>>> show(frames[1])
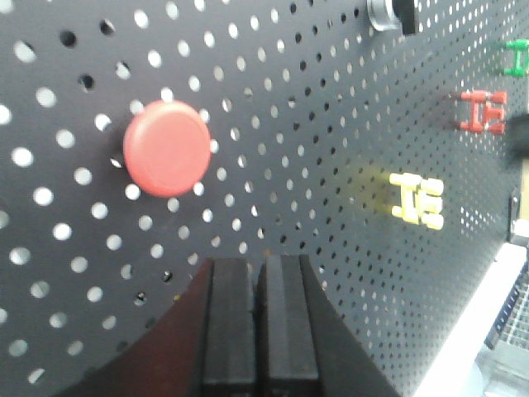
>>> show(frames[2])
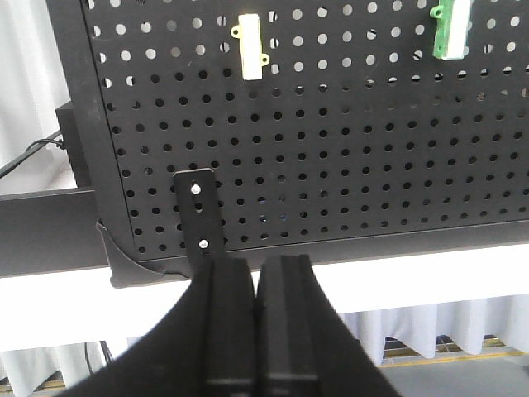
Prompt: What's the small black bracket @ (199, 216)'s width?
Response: 3.0 cm

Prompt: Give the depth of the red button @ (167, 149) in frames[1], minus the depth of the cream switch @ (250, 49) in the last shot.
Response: -8.3 cm

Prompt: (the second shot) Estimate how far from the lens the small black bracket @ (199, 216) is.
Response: 30.7 cm

